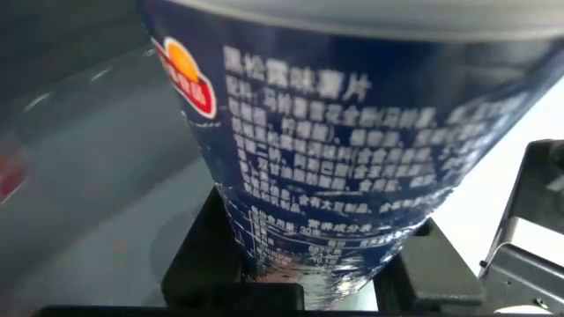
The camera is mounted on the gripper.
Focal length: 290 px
Query: Pick the nearer of the spot at 499,254 and the spot at 35,285.
Result: the spot at 35,285
Query: Pick the nearer of the spot at 105,163 and the spot at 486,194.
Result: the spot at 105,163
Query: Pick the nearer of the spot at 101,226 and the spot at 520,204.
Result: the spot at 101,226
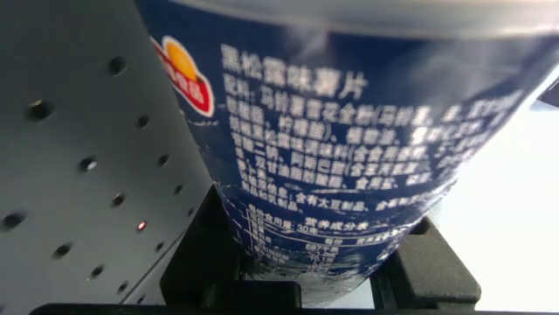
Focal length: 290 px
Query: Pick the nearer of the spot at 106,278 and the spot at 100,178.
Result: the spot at 100,178
Query: Pick the nearer of the spot at 71,92 and the spot at 182,206.
Result: the spot at 71,92
